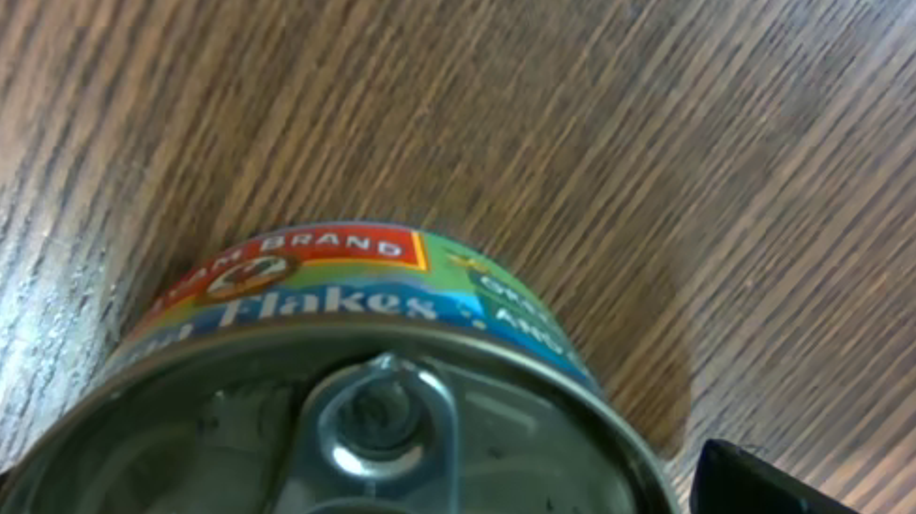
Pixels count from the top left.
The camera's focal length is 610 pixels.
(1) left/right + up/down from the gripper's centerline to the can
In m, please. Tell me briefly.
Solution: 0.005 m to the left and 0.027 m up, roughly.
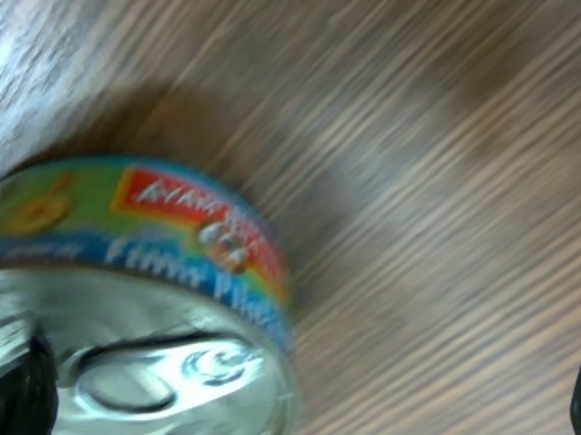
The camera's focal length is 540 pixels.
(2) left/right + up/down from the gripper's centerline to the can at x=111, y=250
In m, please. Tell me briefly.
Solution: 0.032 m to the left and 0.025 m up, roughly.
